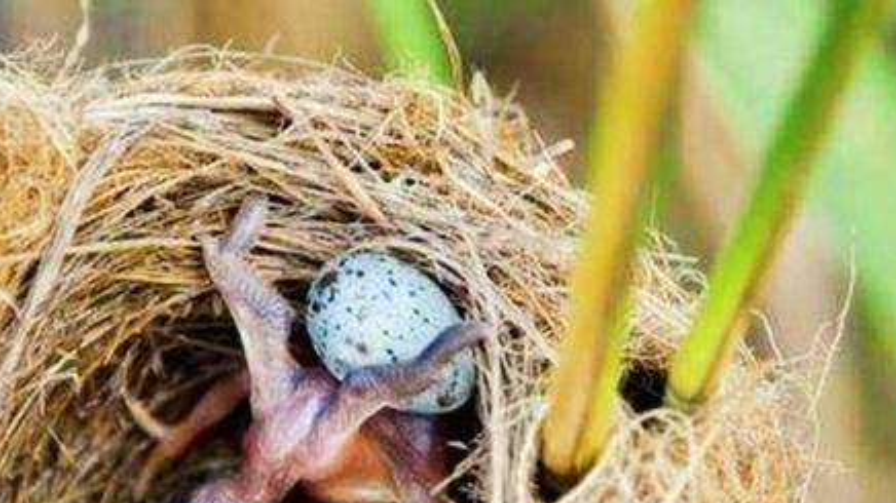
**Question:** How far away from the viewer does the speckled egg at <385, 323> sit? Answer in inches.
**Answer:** 13.4

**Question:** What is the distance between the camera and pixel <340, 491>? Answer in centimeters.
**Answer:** 35.4

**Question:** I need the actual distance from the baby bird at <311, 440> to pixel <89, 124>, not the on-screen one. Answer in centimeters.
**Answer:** 3.7

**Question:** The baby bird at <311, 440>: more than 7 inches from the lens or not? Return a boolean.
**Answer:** True

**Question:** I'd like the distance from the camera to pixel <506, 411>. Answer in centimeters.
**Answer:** 32.6

